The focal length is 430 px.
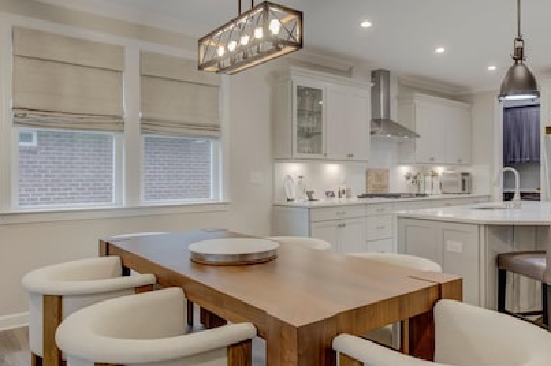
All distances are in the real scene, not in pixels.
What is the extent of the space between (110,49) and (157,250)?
2.21 meters

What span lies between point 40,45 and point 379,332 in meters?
3.20

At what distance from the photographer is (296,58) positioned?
196 inches

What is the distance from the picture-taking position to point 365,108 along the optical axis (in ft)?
17.6

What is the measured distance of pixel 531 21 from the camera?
3.84m

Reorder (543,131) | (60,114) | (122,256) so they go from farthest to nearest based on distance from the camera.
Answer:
(543,131), (60,114), (122,256)

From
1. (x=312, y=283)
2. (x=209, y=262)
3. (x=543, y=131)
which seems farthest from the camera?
(x=543, y=131)

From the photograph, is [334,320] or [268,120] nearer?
[334,320]

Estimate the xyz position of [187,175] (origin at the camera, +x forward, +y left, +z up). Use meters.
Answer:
(4.30, 0.85, 0.08)

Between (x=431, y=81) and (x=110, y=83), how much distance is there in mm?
4738

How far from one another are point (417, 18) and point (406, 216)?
182 cm

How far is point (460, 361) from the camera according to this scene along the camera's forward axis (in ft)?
4.73

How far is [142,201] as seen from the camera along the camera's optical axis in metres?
3.96

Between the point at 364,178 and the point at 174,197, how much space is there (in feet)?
8.86

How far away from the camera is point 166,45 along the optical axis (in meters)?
4.03

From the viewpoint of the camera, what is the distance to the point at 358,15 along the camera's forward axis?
150 inches

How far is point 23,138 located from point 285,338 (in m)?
3.08

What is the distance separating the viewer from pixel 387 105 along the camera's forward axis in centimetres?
582

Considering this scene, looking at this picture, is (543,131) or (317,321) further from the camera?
(543,131)

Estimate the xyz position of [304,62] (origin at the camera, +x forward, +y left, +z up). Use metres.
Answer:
(5.09, -0.35, 1.45)

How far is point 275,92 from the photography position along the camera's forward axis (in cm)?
477

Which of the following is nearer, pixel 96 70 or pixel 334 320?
pixel 334 320

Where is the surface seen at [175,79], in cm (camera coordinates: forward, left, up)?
(408, 94, 98)
